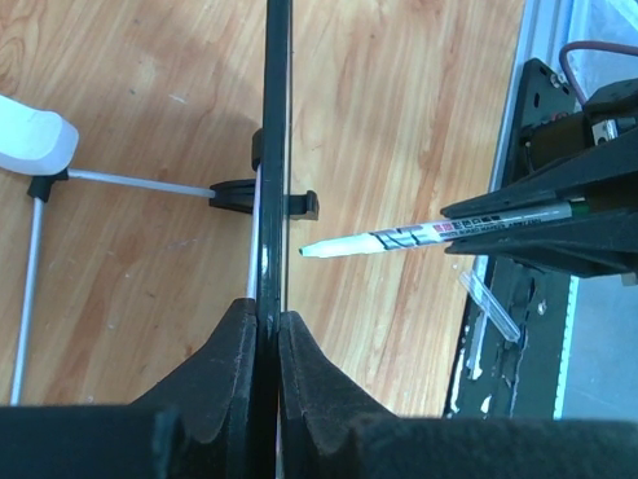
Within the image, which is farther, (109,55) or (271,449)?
(109,55)

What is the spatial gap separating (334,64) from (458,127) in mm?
131

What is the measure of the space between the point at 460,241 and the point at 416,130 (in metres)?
0.217

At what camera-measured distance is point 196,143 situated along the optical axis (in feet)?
1.123

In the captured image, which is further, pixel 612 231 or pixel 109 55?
pixel 109 55

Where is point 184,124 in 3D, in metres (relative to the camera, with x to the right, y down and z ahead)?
(-0.084, -0.071, 0.340)

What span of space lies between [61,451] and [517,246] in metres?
0.239

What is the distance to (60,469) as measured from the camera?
3.0 centimetres

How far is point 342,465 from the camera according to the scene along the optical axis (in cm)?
3.9

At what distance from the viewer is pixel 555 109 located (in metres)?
0.557

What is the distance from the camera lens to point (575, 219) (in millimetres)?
235

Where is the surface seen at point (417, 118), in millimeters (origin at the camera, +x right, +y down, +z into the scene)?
(77, -97, 458)

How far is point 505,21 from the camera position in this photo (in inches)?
21.54

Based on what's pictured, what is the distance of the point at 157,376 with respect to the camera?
30.5 cm

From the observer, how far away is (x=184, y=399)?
0.262 ft

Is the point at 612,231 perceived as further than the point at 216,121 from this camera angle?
No

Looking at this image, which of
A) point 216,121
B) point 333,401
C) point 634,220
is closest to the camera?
point 333,401

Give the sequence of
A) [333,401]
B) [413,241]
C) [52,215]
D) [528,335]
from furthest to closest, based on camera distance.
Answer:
1. [528,335]
2. [52,215]
3. [413,241]
4. [333,401]

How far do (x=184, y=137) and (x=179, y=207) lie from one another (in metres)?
0.044

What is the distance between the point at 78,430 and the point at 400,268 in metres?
0.398

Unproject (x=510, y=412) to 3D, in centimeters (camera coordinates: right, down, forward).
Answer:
(15.3, 14.0, 46.3)

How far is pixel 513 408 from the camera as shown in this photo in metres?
0.465

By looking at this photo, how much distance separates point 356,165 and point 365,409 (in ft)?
1.126
